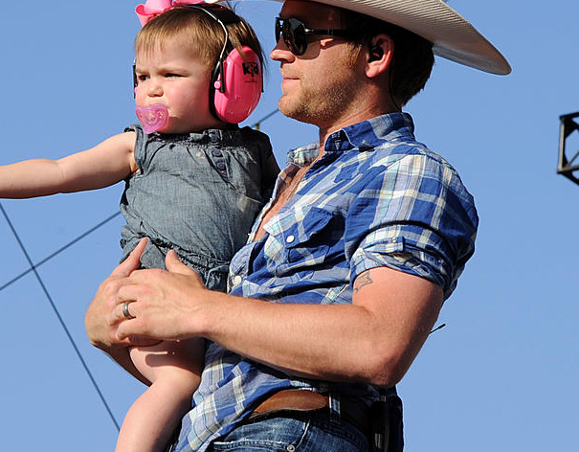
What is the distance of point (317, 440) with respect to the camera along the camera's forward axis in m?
4.12

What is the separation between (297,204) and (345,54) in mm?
336

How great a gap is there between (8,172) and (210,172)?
16.7 inches

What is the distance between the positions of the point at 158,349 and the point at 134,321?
32.6 inches

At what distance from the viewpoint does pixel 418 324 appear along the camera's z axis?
4044 mm

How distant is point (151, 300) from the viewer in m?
4.31

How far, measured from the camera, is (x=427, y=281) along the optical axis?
408 cm

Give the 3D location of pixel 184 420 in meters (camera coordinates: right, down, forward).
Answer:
(-0.17, 0.32, 4.63)

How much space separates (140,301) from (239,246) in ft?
3.47

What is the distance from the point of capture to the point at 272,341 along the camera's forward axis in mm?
4018

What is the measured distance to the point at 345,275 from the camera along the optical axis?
4.33 meters

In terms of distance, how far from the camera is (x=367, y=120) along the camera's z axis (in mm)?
4664

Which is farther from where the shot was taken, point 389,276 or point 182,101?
point 182,101

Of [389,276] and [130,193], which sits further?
[130,193]

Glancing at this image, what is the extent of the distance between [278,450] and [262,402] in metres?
0.17

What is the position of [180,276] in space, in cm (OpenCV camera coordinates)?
(-17, 8, 443)

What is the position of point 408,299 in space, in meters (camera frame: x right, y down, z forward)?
(0.17, 0.10, 4.03)

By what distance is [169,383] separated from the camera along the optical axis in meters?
5.21

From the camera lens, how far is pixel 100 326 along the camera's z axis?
4691mm

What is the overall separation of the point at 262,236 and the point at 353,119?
0.92ft
